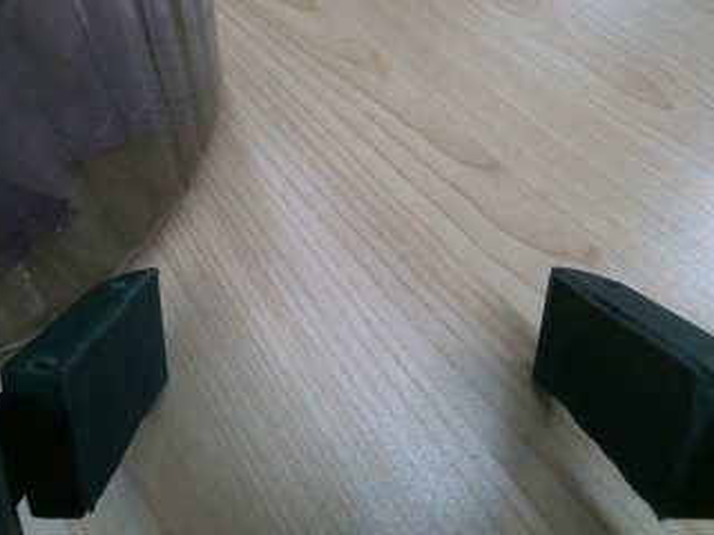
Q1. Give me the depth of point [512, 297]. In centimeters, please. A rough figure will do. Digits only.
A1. 11

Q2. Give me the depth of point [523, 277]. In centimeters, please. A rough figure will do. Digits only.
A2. 12

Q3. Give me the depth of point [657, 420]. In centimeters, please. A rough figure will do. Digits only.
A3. 7

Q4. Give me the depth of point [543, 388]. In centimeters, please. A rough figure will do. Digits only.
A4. 10

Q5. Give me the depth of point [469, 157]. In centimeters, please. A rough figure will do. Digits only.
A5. 13

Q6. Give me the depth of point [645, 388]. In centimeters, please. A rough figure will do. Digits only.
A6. 7

